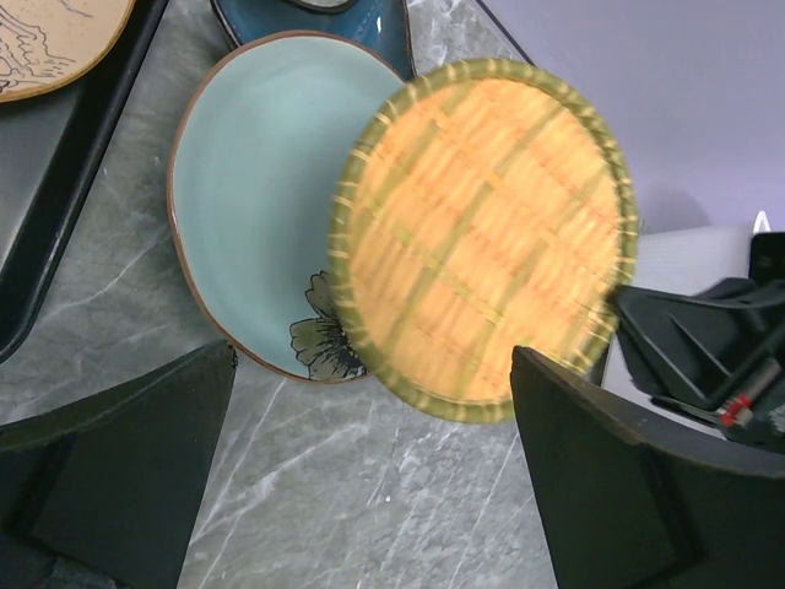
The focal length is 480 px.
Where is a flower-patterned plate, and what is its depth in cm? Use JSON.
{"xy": [274, 122], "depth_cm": 25.4}
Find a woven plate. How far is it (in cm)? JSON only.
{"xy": [483, 236], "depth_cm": 25.1}
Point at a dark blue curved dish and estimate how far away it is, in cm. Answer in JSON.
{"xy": [374, 23], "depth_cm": 32.4}
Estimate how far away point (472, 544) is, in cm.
48.9
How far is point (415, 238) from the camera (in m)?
0.23
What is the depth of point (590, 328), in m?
0.27
